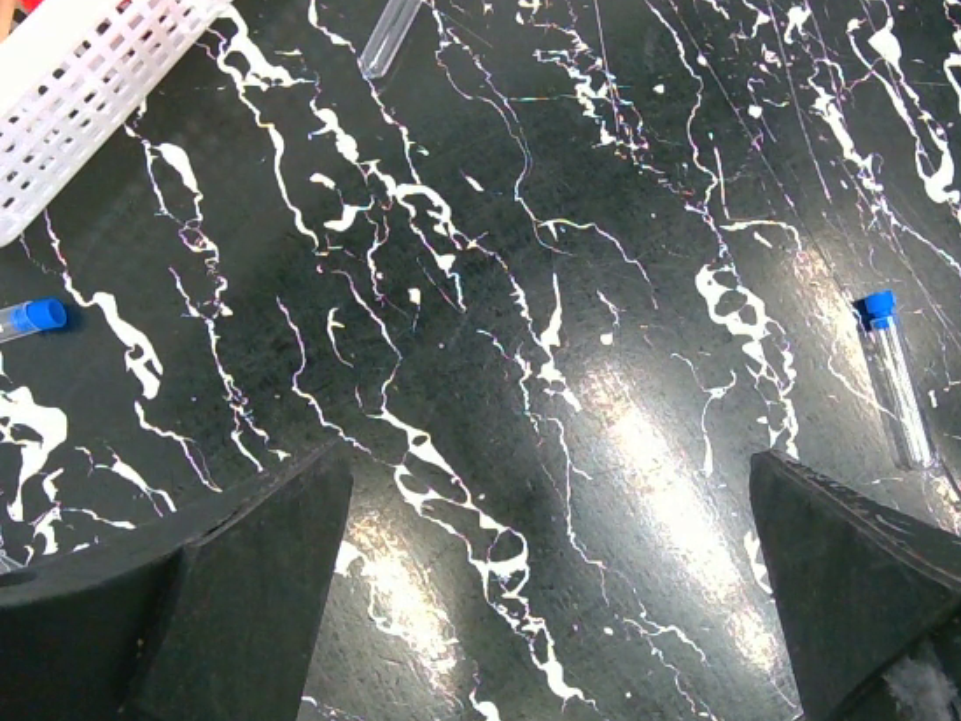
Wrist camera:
To centre the blue cap at pixel (44, 314) in the next shot, should the wrist yaw right or left? -> left
Turning the photo 90 degrees so its right edge becomes the bottom, would the blue cap at pixel (44, 314) be above or below the gripper? -> above
